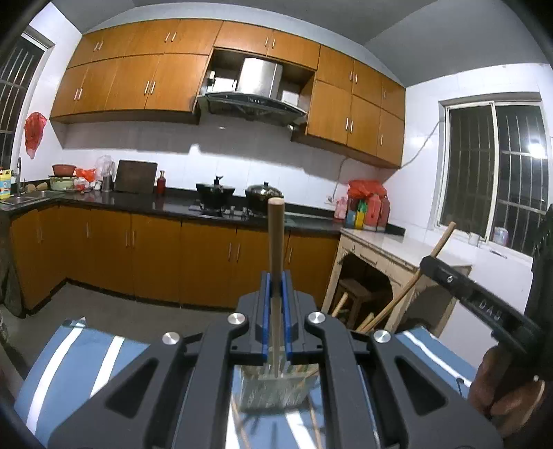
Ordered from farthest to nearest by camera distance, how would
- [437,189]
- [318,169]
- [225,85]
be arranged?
[318,169], [225,85], [437,189]

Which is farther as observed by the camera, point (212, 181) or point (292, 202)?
point (292, 202)

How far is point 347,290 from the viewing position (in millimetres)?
1403

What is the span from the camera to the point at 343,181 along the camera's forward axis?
7.243ft

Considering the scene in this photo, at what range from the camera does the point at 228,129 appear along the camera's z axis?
180.8 cm

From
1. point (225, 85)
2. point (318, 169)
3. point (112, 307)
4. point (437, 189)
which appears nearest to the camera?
point (112, 307)

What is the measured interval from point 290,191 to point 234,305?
119.0 cm

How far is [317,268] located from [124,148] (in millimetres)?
2102

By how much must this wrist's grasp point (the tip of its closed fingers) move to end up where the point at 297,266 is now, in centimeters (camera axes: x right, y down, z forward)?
(16.4, 28.2, 148.6)

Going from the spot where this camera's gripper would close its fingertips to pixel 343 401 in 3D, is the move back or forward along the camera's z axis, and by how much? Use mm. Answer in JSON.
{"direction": "back", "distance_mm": 93}

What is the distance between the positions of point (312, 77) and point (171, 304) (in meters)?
2.293

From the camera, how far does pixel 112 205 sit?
1.169 metres

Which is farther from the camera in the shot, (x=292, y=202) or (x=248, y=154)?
(x=292, y=202)

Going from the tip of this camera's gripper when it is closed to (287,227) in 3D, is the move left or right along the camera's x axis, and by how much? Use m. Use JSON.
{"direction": "right", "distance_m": 0.080}

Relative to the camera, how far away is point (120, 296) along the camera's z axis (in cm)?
133.7

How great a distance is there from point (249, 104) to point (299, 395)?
5.490 ft

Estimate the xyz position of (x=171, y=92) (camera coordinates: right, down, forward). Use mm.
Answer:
(-816, -1040, 1267)

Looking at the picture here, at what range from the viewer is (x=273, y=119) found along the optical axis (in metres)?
1.764

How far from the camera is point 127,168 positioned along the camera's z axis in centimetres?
158.6

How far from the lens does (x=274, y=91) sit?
5.015 feet

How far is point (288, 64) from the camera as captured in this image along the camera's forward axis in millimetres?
1460

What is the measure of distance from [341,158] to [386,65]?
4.197ft

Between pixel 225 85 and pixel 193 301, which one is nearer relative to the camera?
pixel 193 301

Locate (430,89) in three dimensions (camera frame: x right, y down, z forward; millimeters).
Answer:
(1607, -1414, 1410)

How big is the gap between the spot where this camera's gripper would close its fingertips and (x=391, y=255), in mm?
1114

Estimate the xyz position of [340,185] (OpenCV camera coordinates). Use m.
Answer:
(0.700, -0.427, 2.208)

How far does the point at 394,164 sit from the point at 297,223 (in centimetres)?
126.4
